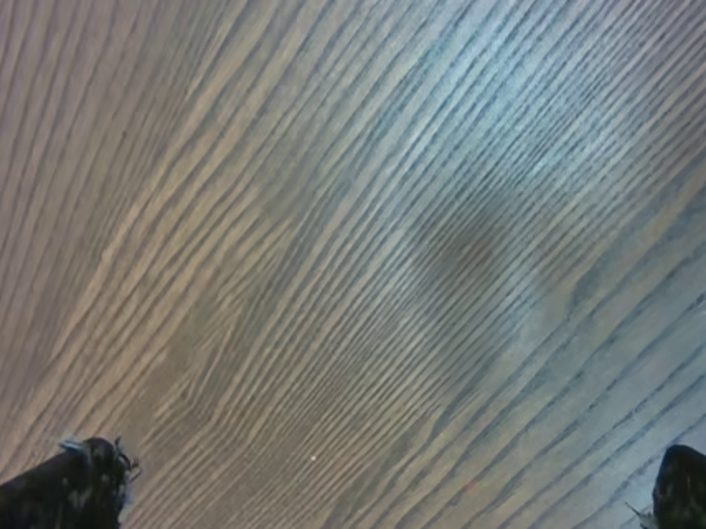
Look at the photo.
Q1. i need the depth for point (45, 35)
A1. About 10.0 in.

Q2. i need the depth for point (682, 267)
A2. About 6.6 in.

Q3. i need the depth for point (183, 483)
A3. About 11.4 in.

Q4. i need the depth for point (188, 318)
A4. About 10.2 in.

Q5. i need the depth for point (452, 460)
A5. About 8.6 in.

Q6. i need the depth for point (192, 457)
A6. About 11.0 in.

